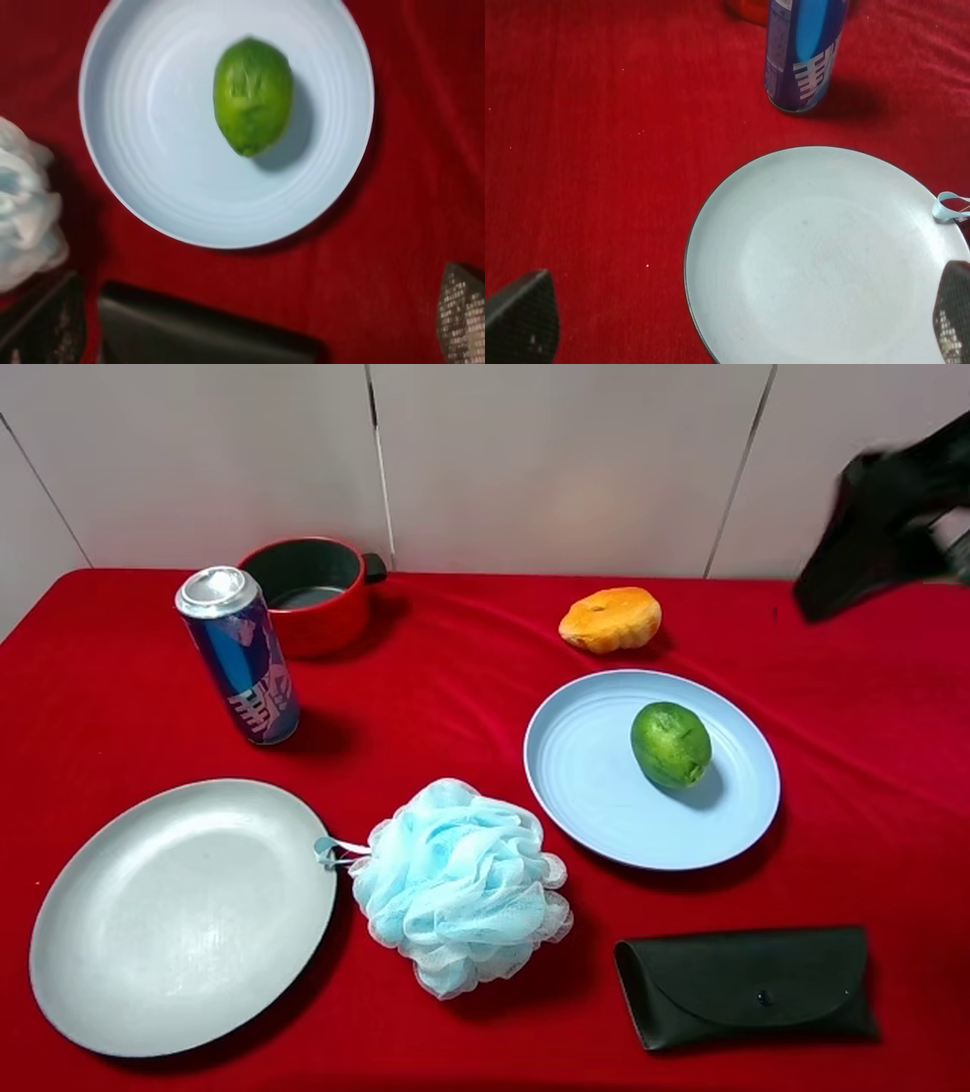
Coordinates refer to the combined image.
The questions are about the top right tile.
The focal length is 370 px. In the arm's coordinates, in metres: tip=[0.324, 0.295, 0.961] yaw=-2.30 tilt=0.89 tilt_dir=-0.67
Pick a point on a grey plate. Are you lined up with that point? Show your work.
Grey plate: pixel (826, 259)
Where the gripper would land if it went straight down: (749, 353)
Error right in the picture ≈ 0.066 m
Error up in the picture ≈ 0.069 m
Picture right, in the arm's axes = (cos(yaw), sin(yaw)) = (cos(-2.30), sin(-2.30)) = (-0.666, -0.746)
Picture up, in the arm's axes = (-sin(yaw), cos(yaw)) = (0.746, -0.666)
Move = error right × picture right + error up × picture up = 0.066 × (-0.666, -0.746) + 0.069 × (0.746, -0.666) = (0.008, -0.095) m
New position = tip + move = (0.324, 0.295) + (0.008, -0.095) = (0.332, 0.200) m
Distance to move = √(0.008² + (-0.095)²) = 0.095 m
Lined up (within 0.02 m)? 0.095 ≥ 0.02, so no
